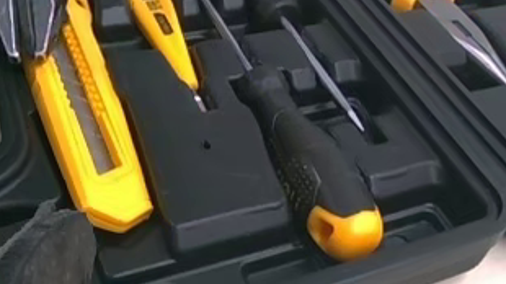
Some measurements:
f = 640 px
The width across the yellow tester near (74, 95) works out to 2.6 cm.
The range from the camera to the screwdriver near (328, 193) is 20.2 cm.
